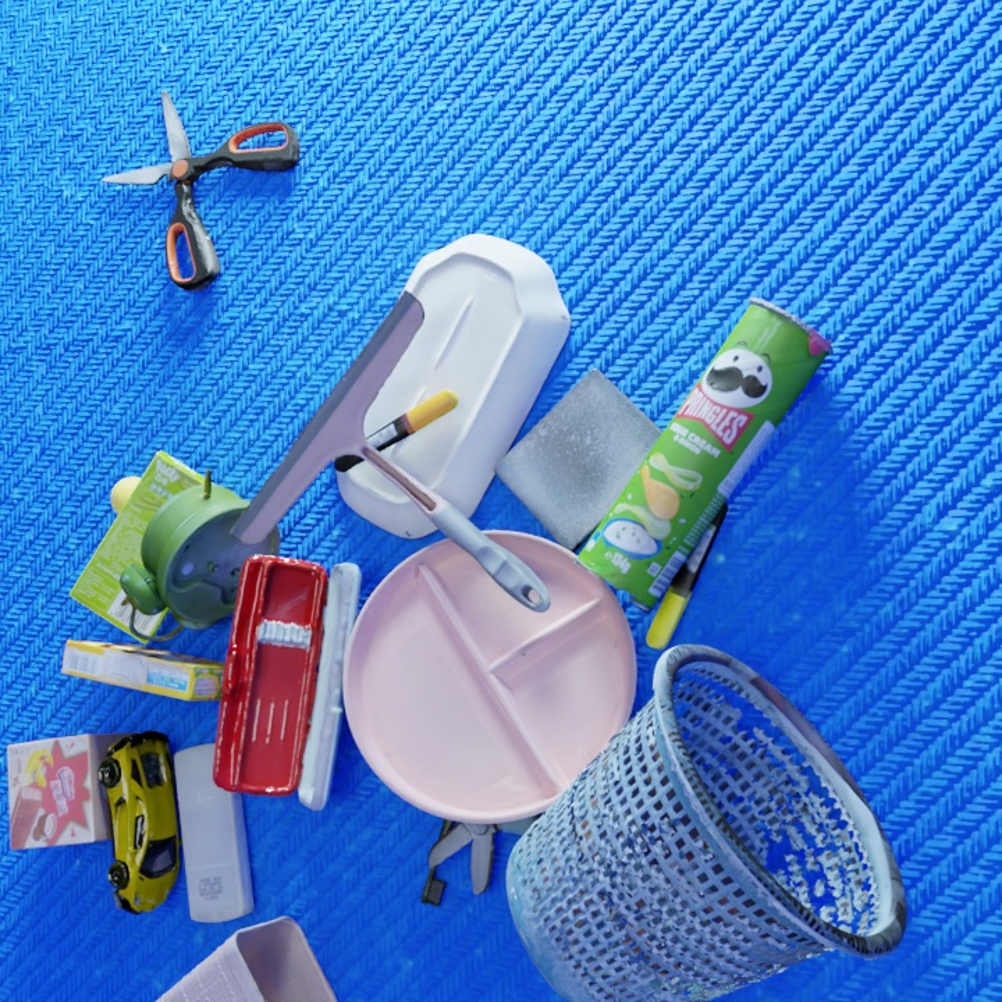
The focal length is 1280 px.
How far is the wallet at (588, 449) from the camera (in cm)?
101.5
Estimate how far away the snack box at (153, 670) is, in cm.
111.7
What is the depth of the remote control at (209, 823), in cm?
110.7
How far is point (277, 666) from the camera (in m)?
1.002
